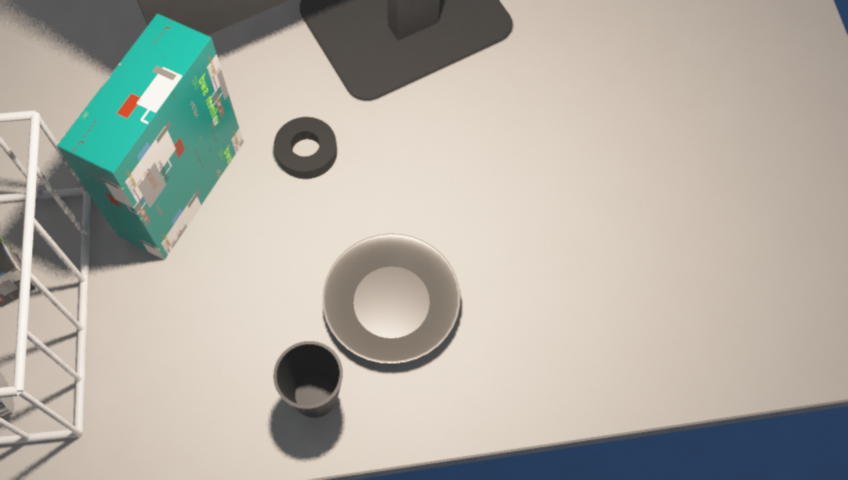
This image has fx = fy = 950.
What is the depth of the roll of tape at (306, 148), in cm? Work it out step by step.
Actual size ≈ 7.0 cm
Edges: (274, 148), (337, 148)
Apparent size = 337 - 274 = 63 px
Distance = focal length · actual size / apparent size = 950 · 7.0 / 63 = 105.6 cm
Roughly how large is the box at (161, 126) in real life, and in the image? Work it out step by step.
Actual size ≈ 20.3 cm
Edges: (103, 214), (214, 48)
Apparent size = √((214 - 103)² + (214 - 48)²) = 200 px
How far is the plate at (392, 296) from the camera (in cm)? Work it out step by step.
Actual size ≈ 14.1 cm
Edges: (344, 345), (438, 251)
Apparent size = √((438 - 344)² + (345 - 251)²) = 133 px
Distance = focal length · actual size / apparent size = 950 · 14.1 / 133 = 100.7 cm
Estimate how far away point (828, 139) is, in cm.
108.7
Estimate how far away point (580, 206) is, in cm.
104.7
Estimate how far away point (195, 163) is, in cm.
97.7
